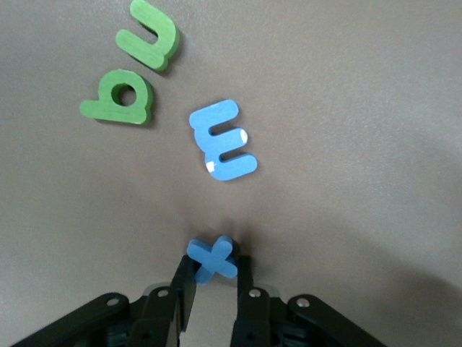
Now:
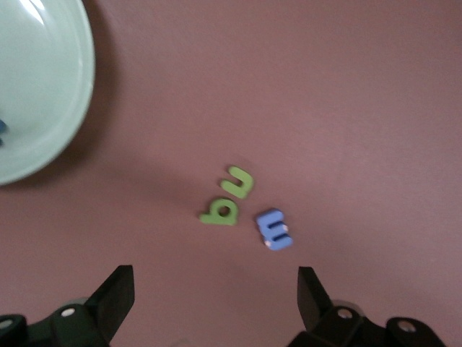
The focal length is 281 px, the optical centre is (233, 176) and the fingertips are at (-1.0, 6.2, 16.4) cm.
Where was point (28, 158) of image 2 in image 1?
out of view
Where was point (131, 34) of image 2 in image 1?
out of view
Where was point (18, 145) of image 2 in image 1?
out of view
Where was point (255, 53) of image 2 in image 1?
out of view
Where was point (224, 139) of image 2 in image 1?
out of view
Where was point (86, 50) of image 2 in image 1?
out of view
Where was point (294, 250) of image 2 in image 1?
[258, 183]
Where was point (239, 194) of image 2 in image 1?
[151, 59]
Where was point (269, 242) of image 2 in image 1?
[213, 164]
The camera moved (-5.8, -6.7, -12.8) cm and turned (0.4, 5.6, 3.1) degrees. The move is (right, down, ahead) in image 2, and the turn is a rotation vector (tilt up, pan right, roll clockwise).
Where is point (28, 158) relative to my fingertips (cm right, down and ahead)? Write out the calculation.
Match in image 1: out of view, so can't triangulate
Depth by eye ≈ 21.9 cm
Right of the camera ≈ -16.2 cm
Down from the camera ≈ -1.4 cm
Offset = (right, down, depth) − fingertips = (-16.2, -1.4, 21.9) − (-1.0, 6.2, 16.4) = (-15.2, -7.6, 5.5) cm
Between the fingers? no
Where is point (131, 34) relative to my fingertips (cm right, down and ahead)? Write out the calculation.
Match in image 1: out of view, so can't triangulate
Depth by eye ≈ 22.0 cm
Right of the camera ≈ -8.1 cm
Down from the camera ≈ -11.3 cm
Offset = (right, down, depth) − fingertips = (-8.1, -11.3, 22.0) − (-1.0, 6.2, 16.4) = (-7.1, -17.5, 5.6) cm
Between the fingers? no
